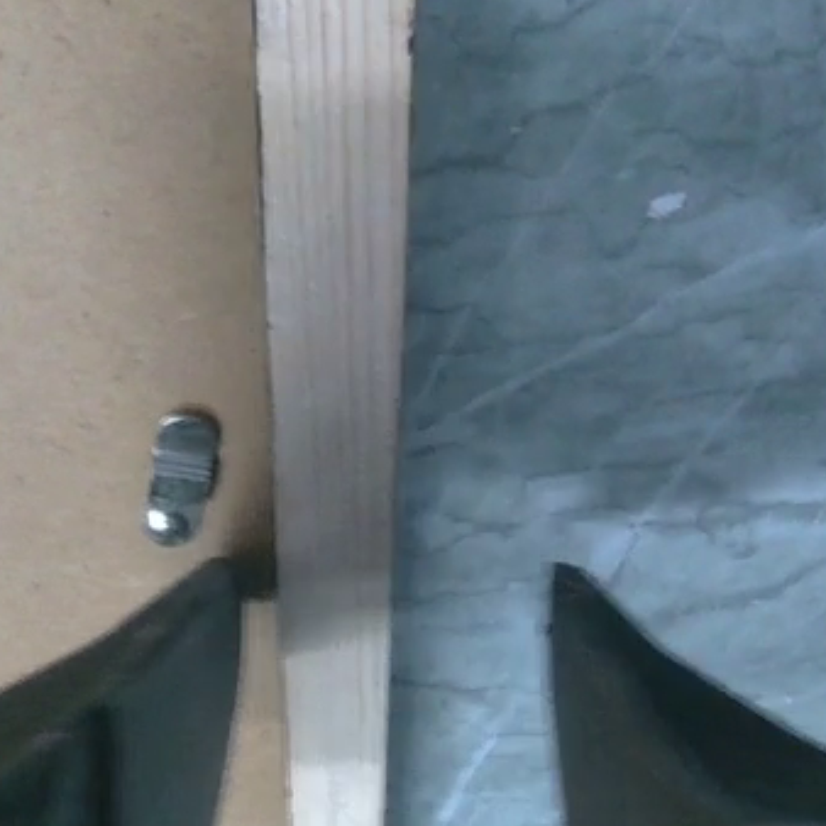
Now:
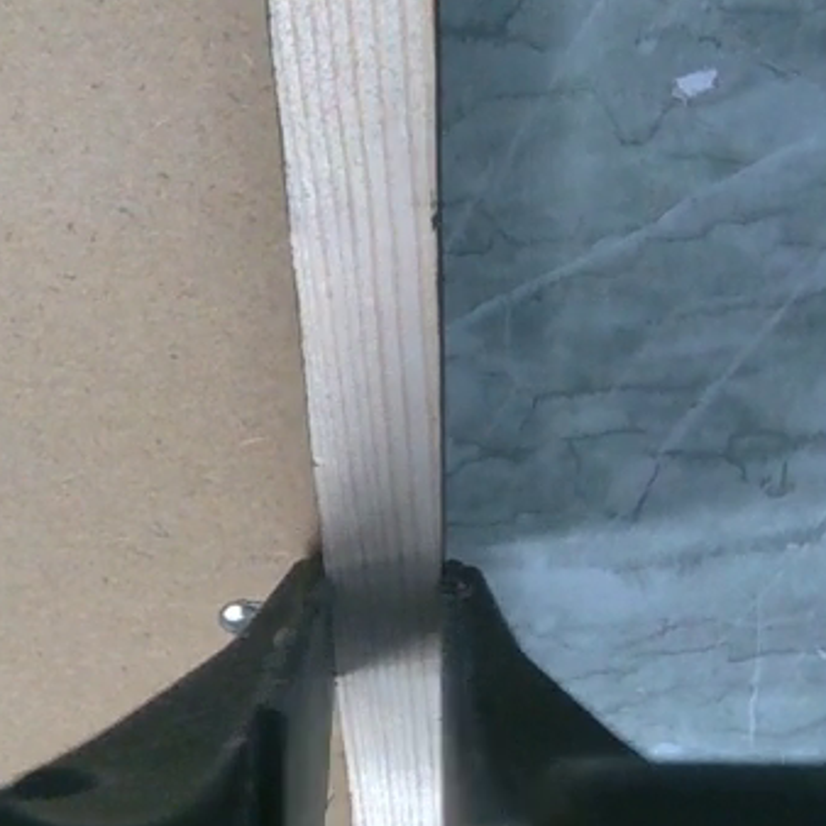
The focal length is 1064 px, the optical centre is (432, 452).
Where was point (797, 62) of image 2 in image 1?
[755, 185]
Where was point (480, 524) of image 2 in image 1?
[472, 592]
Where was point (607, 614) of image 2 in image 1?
hidden
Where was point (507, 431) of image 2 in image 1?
[498, 508]
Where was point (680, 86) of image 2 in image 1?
[654, 207]
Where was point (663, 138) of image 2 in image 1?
[639, 250]
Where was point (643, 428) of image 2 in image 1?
[622, 502]
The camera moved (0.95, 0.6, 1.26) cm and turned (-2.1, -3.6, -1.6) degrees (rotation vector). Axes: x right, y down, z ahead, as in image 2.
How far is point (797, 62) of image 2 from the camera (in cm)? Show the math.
Same point in image 1: (755, 185)
Lens distortion: small
Without the rotation = (755, 185) rotated by (2.1, 3.6, 1.6) degrees = (841, 147)
Disparity in y = 147 − 62 = 85 px
Pixels from centre = 147 − 452 = -305 px
Depth = (focal length × move down − pixels from centre × move ahead) / disparity = (1064 × 0.6 − (-305) × 1.26) / 85 = (638.4 − (-384.3)) / 85 = 1022.7 / 85 = 12.0 cm
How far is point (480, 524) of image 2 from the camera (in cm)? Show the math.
Same point in image 1: (472, 592)
Lens distortion: small
Without the rotation = (472, 592) rotated by (2.1, 3.6, 1.6) degrees = (535, 555)
Disparity in x = 535 − 480 = 55 px
Pixels from centre = 535 − 432 = 103 px
Depth = (focal length × move right − pixels from centre × move ahead) / disparity = (1064 × 0.95 − 103 × 1.26) / 55 = (1010.8 − 129.78) / 55 = 881.02 / 55 = 16.0 cm
